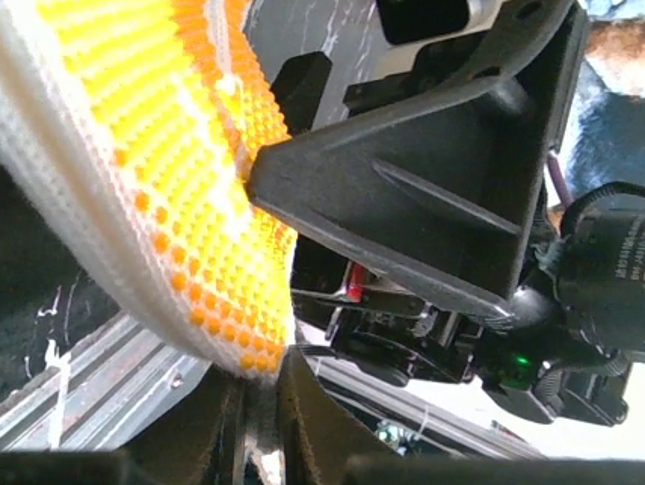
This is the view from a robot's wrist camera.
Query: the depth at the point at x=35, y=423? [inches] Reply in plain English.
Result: The point at x=35, y=423 is at a depth of 8 in.
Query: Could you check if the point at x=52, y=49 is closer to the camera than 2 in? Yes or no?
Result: No
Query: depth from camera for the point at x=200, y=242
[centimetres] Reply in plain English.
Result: Seen from the camera, the point at x=200, y=242 lies at a depth of 11 cm.
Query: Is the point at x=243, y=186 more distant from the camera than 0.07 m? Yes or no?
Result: Yes
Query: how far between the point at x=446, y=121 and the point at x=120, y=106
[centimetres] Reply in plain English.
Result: As the crow flies, the point at x=446, y=121 to the point at x=120, y=106 is 10 cm.
